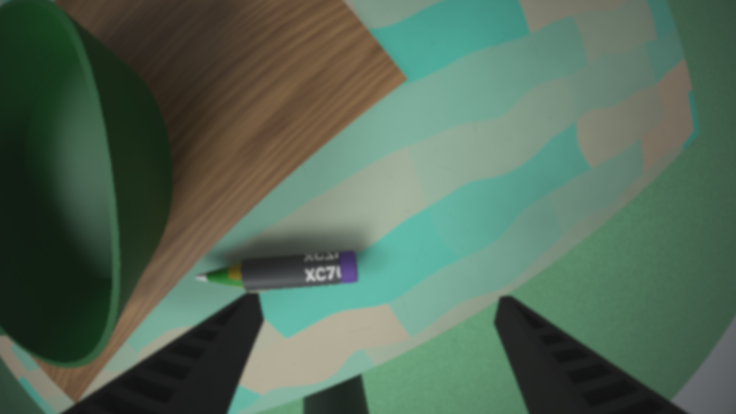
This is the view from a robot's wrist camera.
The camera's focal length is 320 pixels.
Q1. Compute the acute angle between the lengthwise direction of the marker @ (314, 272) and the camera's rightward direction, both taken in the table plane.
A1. Around 3 degrees

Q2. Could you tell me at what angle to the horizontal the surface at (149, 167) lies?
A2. Around 78 degrees

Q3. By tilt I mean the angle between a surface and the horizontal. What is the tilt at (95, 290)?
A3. Around 77 degrees

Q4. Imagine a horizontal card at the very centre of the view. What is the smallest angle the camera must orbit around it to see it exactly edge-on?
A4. Around 75 degrees

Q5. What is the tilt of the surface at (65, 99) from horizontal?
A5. Around 0 degrees

